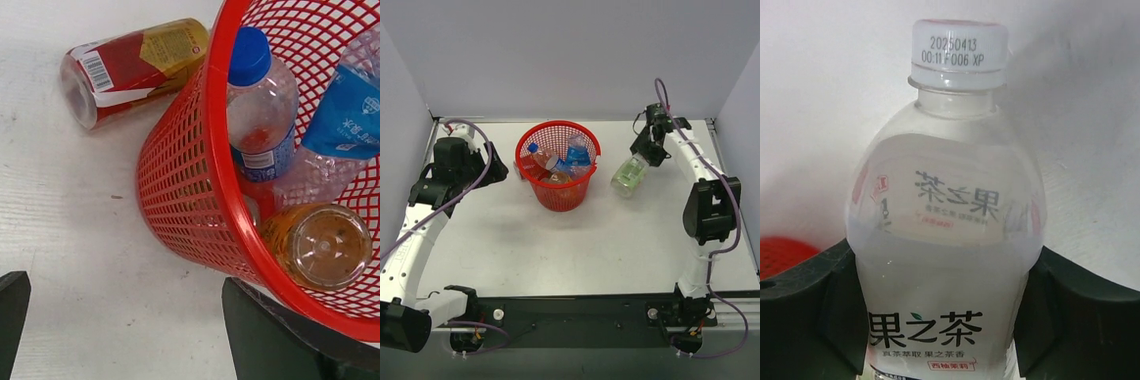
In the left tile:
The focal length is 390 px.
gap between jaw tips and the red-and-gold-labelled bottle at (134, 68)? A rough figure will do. About 0.25 meters.
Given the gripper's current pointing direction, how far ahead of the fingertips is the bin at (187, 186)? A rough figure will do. About 0.11 meters.
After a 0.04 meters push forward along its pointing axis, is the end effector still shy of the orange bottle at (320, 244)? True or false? True.
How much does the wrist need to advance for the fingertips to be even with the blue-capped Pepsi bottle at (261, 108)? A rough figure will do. About 0.15 meters.
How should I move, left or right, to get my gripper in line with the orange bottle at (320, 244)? Right.
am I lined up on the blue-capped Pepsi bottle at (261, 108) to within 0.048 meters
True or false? False.
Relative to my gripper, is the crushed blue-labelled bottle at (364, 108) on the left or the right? Right.
